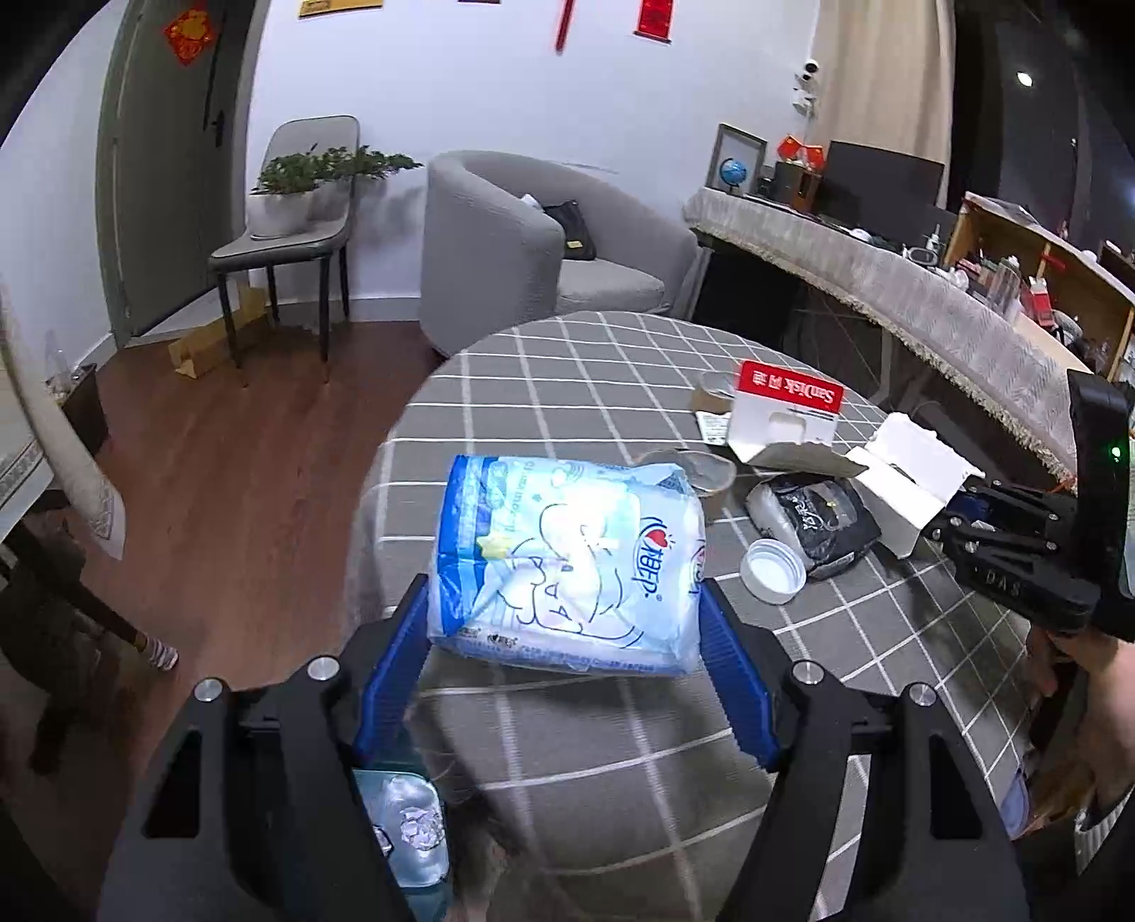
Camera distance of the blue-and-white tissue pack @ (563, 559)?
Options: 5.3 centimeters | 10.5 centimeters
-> 10.5 centimeters
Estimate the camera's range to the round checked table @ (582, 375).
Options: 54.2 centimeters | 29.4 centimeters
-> 29.4 centimeters
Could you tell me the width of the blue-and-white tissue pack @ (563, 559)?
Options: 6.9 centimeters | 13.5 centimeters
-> 6.9 centimeters
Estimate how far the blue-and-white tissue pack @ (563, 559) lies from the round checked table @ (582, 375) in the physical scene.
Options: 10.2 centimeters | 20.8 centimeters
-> 20.8 centimeters
